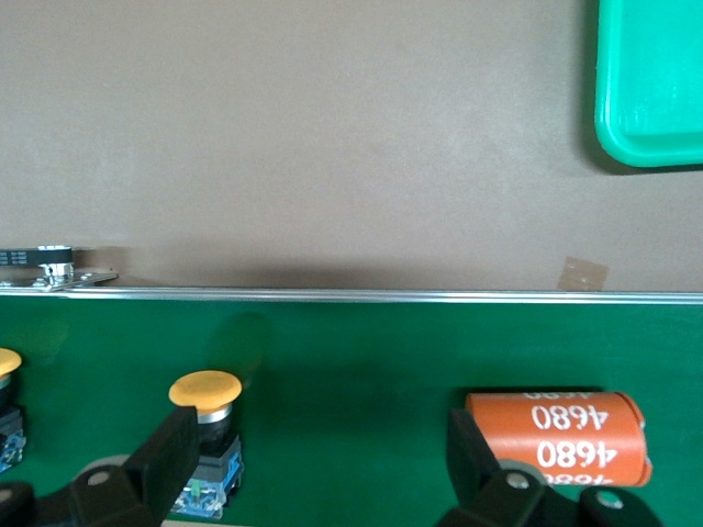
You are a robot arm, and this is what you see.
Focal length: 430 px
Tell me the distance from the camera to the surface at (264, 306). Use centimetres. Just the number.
24.6

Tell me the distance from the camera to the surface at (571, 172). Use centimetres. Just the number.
28.1

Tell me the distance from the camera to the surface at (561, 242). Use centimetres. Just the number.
28.9

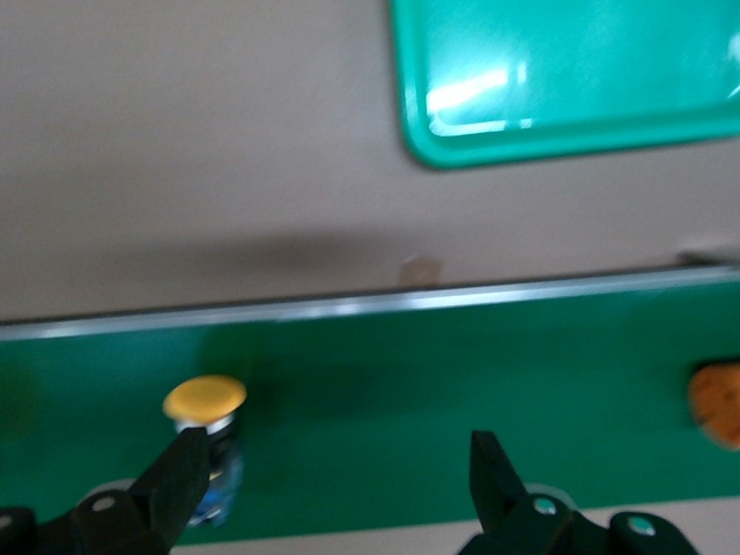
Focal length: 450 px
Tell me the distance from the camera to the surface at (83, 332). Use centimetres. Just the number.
25.3

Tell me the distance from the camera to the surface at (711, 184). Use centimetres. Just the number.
31.1

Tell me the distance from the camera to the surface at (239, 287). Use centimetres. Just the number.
31.9

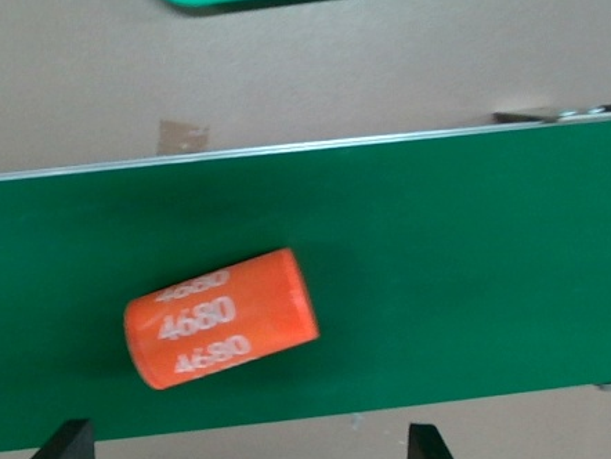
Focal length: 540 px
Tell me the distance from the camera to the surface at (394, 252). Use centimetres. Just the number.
27.5

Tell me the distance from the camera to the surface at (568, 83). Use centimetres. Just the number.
32.9

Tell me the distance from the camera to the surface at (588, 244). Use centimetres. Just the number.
28.4

